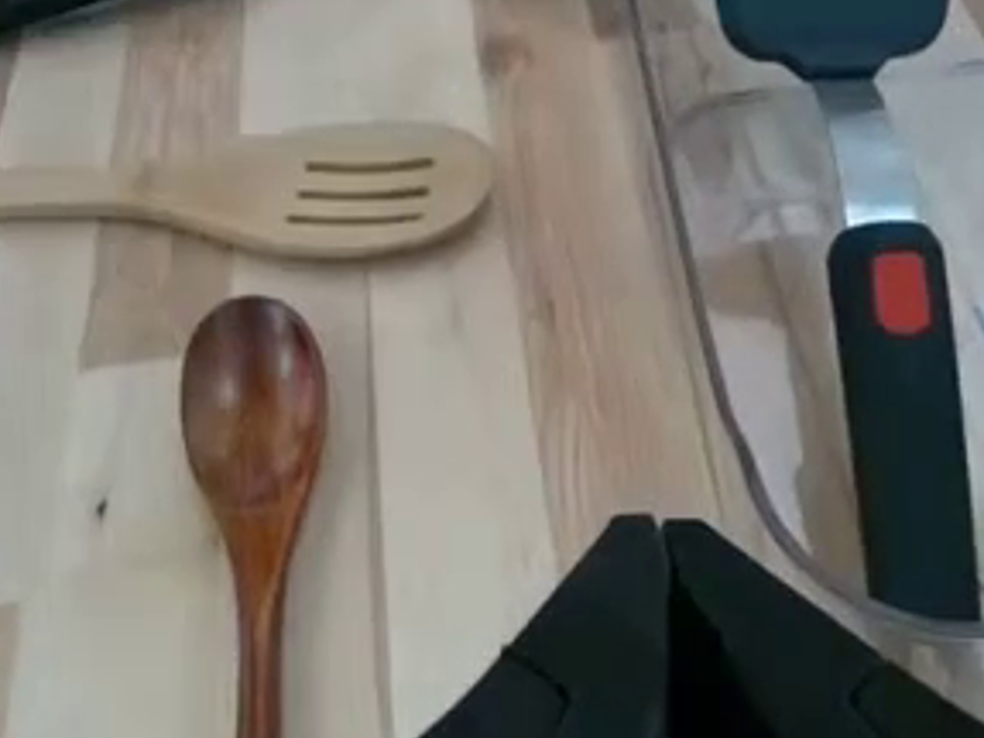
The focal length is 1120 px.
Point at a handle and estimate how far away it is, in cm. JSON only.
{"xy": [903, 413], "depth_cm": 24.8}
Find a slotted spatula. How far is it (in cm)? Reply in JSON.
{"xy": [330, 193], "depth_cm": 36.4}
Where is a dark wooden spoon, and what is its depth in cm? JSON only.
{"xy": [255, 369], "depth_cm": 29.7}
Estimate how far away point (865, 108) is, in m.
0.290
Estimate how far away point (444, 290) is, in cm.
34.2
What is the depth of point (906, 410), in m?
0.248
